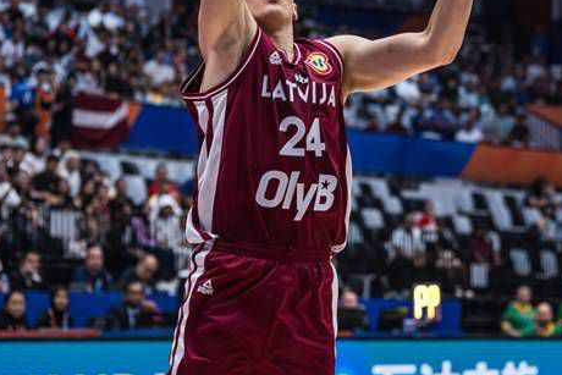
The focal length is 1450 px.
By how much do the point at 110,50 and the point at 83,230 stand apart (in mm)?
6245

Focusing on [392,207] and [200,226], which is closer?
[200,226]

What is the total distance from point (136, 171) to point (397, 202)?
4.58 meters

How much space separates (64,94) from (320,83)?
15.1m

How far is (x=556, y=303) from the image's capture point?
2111 cm

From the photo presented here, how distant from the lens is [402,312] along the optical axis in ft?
50.2

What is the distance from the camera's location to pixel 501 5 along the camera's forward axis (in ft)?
118

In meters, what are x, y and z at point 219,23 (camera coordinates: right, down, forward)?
(-0.21, -0.55, 4.81)

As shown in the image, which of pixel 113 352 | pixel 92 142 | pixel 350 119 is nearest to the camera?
pixel 113 352

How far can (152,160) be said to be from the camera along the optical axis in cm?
2152

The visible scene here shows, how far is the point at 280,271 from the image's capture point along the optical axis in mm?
4906

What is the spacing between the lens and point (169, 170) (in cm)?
2118

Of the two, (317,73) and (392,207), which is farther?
(392,207)

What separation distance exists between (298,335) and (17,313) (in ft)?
26.8

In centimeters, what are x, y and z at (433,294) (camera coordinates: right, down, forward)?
(149, 105, 1420)

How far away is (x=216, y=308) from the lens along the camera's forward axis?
4858 mm

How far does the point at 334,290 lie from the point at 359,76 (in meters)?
0.85

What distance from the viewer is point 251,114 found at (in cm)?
495

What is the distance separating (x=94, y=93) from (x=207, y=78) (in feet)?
52.4

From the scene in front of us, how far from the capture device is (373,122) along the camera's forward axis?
24996 mm

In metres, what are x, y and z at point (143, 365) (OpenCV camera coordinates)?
(-1.11, 1.44, 11.76)

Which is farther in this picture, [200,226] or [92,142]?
[92,142]

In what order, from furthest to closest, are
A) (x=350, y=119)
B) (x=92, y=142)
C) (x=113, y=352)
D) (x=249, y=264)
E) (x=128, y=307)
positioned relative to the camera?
1. (x=350, y=119)
2. (x=92, y=142)
3. (x=128, y=307)
4. (x=113, y=352)
5. (x=249, y=264)
